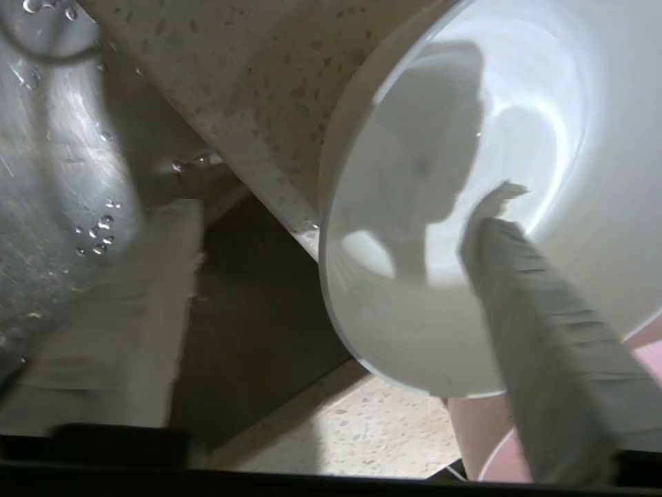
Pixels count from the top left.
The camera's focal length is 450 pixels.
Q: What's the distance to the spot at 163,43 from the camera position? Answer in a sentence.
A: The spot at 163,43 has a depth from the camera of 4.6 inches.
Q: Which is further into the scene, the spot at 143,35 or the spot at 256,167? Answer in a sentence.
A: Depth comparison of the spot at 143,35 and the spot at 256,167: the farther is the spot at 256,167.
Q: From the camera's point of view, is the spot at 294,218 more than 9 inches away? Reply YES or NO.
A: NO.
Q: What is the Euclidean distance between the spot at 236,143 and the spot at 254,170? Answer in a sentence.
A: distance from the spot at 236,143 to the spot at 254,170 is roughly 0.4 inches
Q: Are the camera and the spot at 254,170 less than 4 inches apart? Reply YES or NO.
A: NO.
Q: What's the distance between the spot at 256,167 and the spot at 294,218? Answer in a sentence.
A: The spot at 256,167 and the spot at 294,218 sit about 0.9 inches from each other.
